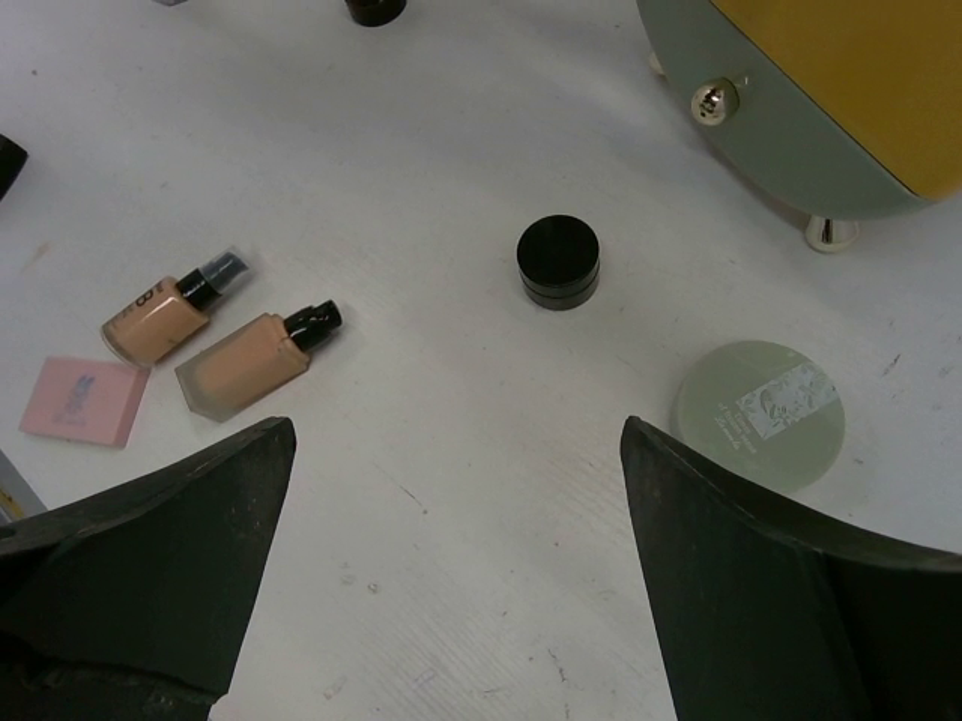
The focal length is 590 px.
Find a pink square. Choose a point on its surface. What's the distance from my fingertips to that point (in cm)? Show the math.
Where the fingertips would meet: at (456, 435), depth ≈ 14.9 cm
Pink square: at (84, 398), depth ≈ 37.3 cm
Ahead = object depth - fingertip depth = 37.3 - 14.9 = 22.4 cm
Right of the fingertips ≈ -24.7 cm
Down from the fingertips ≈ 0.2 cm
Straight-line distance = sqrt(ahead^2 + right^2 + down^2) = sqrt(22.4^2 + (-24.7)^2 + 0.2^2) = 33.3 cm
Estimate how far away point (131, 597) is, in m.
0.083
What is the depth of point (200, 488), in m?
0.102
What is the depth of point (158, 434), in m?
0.366
